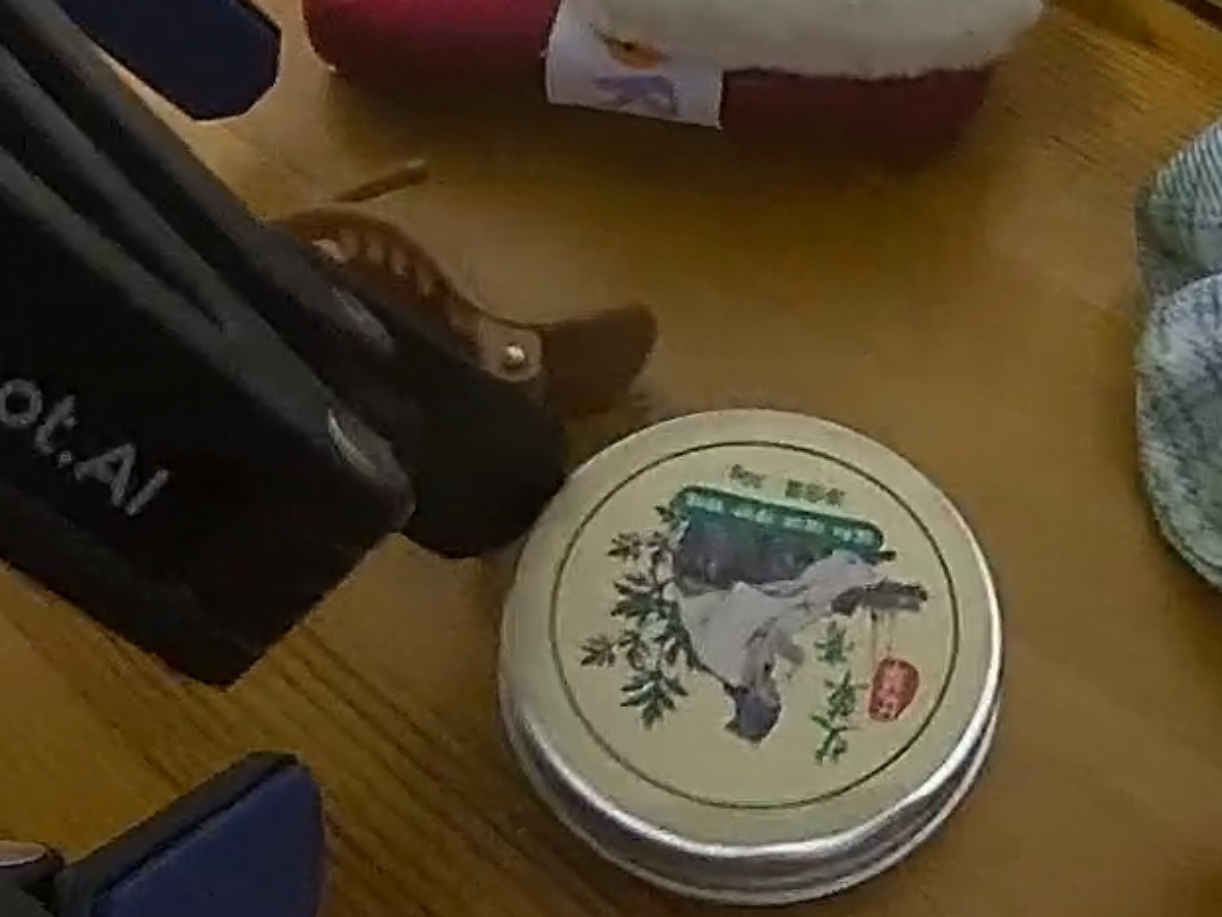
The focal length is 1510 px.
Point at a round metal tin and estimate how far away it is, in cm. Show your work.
Pixel: (756, 624)
Edge pixels: (501, 640), (1000, 674)
Span in the image = √((1000 − 501)² + (674 − 640)²) = 500 px
Physical span ≈ 5.0 cm
Distance = focal length × physical span ÷ span in the image = 1510 × 5.0 ÷ 500 = 15.1 cm
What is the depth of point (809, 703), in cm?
13.8
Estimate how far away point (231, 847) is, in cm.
10.9
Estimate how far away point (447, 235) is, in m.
0.206
